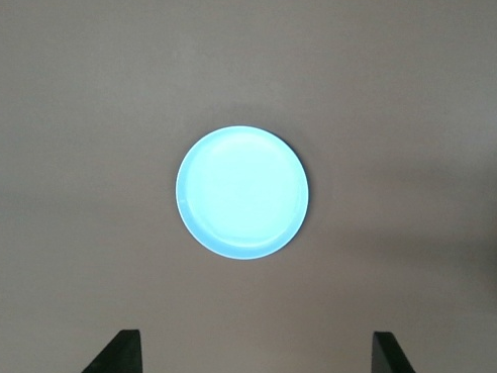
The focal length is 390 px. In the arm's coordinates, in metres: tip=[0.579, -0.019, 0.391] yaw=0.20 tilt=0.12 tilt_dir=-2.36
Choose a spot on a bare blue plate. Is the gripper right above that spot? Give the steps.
Bare blue plate: pixel (241, 191)
Where the gripper would land: (300, 208)
Gap right in the picture ≈ -0.082 m
Gap up in the picture ≈ 0.023 m
Picture right, in the arm's axes = (cos(yaw), sin(yaw)) = (cos(0.20), sin(0.20)) = (0.980, 0.199)
Picture up, in the arm's axes = (-sin(yaw), cos(yaw)) = (-0.199, 0.980)
Move = gap right × picture right + gap up × picture up = -0.082 × (0.980, 0.199) + 0.023 × (-0.199, 0.980) = (-0.085, 0.006) m
New position = tip + move = (0.579, -0.019) + (-0.085, 0.006) = (0.494, -0.013) m
Length of the move = √((-0.085)² + 0.006²) = 0.085 m
Lined up (within 0.02 m)? 0.085 ≥ 0.02, so no
